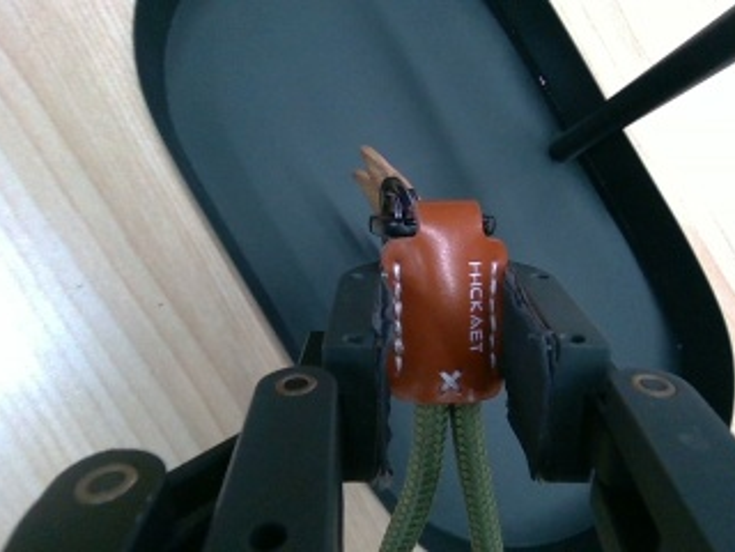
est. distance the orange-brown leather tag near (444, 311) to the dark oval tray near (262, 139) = 14.3 cm
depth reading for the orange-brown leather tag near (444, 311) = 9.4 cm
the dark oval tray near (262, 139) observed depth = 20.9 cm
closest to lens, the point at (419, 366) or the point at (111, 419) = the point at (419, 366)
